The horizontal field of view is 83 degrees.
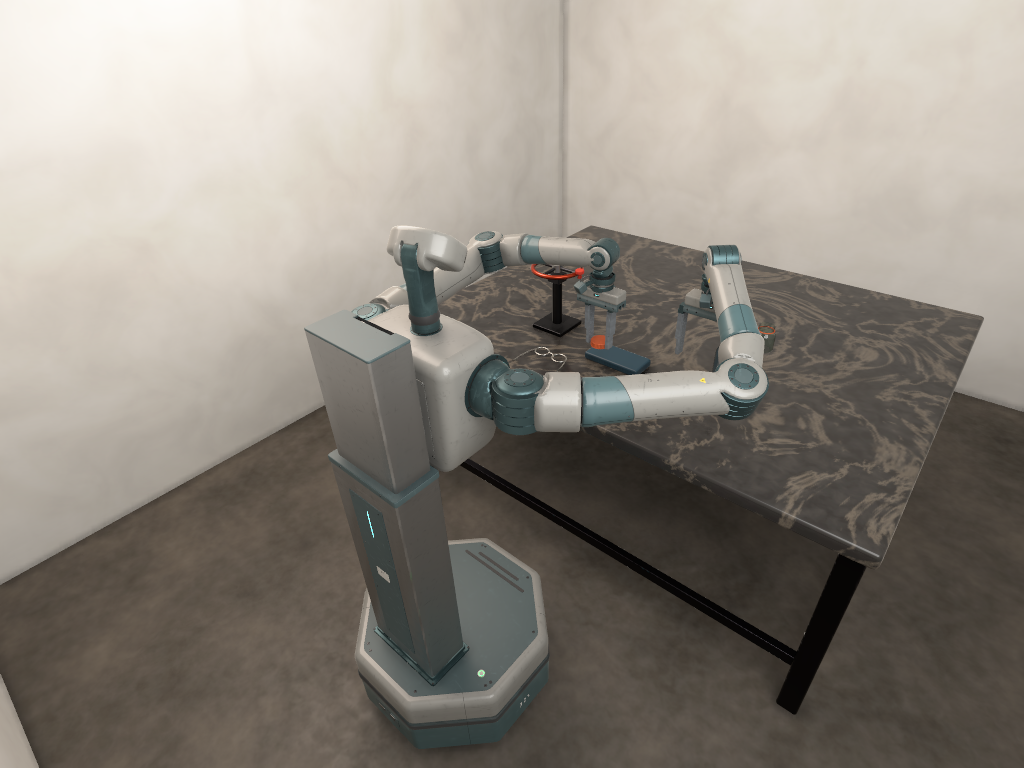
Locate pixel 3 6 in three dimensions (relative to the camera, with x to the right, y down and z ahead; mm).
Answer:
(-1466, -1088, 1664)

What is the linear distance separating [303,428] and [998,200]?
3314 mm

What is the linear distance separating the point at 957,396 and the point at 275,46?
11.465ft

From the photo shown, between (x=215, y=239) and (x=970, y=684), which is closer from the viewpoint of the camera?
(x=970, y=684)

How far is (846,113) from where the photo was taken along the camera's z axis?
2.689 m

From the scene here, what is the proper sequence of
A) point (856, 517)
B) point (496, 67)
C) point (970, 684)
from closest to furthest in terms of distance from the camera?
point (856, 517)
point (970, 684)
point (496, 67)

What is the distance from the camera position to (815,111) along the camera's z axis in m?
2.767

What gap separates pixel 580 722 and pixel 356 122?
2.539 metres

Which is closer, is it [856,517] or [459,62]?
[856,517]

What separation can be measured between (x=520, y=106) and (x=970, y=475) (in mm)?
2910

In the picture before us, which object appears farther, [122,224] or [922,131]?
[922,131]

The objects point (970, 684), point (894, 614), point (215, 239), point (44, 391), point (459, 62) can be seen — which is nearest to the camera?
point (970, 684)

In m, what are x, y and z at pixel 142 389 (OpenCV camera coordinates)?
(-1.488, 0.022, 2.324)

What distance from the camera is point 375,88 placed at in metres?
2.637

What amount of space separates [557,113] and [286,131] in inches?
73.42

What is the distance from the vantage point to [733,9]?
110.21 inches

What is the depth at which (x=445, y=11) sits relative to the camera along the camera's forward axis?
109.19 inches

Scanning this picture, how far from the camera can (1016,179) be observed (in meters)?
2.404

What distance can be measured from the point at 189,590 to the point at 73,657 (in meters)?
0.372

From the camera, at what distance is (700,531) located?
88.57 inches

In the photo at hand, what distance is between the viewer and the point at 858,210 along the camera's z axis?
9.304 ft

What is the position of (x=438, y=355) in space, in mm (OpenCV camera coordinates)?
(-143, -56, 1127)

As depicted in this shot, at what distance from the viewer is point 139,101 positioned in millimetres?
1985
